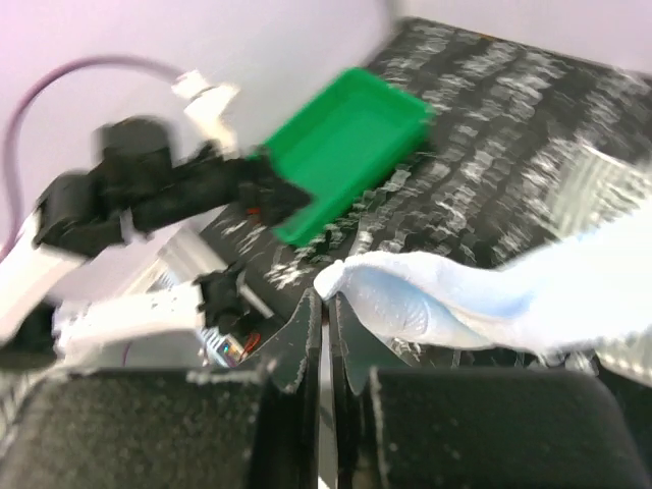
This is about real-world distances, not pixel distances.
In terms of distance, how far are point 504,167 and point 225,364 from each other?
23.90 inches

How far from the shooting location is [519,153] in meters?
0.707

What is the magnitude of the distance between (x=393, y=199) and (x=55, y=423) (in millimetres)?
741

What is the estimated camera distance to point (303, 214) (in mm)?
751

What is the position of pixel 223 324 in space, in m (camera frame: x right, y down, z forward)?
(-0.169, 0.120, 0.632)

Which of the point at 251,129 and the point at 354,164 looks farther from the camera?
the point at 251,129

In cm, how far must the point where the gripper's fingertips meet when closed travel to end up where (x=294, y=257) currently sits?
62.2

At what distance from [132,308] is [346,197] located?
1.326 ft

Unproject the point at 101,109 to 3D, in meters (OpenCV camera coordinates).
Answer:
(-0.384, -0.234, 0.663)

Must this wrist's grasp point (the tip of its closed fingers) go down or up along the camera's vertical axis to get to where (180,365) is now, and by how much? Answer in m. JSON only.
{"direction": "down", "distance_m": 0.197}

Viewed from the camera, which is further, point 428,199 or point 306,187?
point 306,187

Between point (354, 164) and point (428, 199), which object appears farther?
point (354, 164)

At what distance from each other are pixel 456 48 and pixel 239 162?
2.200 feet

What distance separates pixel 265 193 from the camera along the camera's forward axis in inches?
17.71

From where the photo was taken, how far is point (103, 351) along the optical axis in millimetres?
729

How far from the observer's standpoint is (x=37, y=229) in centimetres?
40.0

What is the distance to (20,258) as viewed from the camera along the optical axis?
1.339 feet

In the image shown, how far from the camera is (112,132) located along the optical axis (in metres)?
0.360

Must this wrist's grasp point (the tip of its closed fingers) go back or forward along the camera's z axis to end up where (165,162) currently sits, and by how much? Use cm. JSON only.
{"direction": "forward", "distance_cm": 22.9}

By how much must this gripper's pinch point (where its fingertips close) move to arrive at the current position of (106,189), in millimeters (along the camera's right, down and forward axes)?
(-217, -77, 238)

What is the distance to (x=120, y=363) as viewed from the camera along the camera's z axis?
73.8cm

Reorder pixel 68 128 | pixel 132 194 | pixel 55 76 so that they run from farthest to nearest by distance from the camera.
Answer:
pixel 68 128
pixel 55 76
pixel 132 194

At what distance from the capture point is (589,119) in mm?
691

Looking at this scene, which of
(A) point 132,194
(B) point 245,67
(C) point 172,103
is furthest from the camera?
(B) point 245,67

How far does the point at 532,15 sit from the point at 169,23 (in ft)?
2.183

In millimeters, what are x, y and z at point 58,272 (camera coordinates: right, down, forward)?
(-295, 26, 429)

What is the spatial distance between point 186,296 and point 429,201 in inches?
17.49
